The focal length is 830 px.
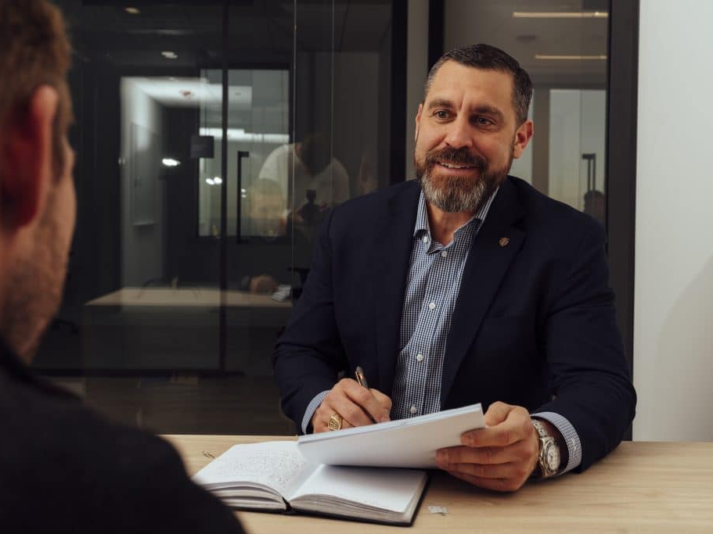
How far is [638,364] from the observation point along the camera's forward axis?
2561 mm

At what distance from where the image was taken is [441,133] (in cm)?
186

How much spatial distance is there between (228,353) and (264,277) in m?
0.35

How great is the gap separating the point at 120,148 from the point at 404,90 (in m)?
1.20

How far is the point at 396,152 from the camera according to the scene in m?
3.48

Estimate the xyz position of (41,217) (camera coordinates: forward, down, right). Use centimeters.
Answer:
(55, -3, -21)

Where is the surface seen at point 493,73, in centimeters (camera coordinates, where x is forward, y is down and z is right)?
(185, -43, 30)

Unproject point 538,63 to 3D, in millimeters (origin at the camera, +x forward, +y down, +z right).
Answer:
(3350, -818, 732)

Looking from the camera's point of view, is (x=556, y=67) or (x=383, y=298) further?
(x=556, y=67)

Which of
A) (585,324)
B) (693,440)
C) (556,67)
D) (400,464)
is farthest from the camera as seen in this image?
(556,67)

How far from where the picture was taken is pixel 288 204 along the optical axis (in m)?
3.38

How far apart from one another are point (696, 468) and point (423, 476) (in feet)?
1.64

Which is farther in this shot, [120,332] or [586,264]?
[120,332]

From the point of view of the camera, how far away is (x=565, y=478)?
137 centimetres

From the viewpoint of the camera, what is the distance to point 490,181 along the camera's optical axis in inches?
73.0

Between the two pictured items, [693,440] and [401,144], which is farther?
[401,144]

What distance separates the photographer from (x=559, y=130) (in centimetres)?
320

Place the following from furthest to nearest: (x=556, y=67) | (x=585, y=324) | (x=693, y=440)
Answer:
(x=556, y=67)
(x=693, y=440)
(x=585, y=324)

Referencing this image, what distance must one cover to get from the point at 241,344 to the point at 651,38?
6.36 feet

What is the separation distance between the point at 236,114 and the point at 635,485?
2383 millimetres

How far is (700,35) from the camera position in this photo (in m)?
2.25

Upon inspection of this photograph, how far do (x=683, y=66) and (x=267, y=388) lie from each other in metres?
2.02

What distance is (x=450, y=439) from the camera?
118 cm
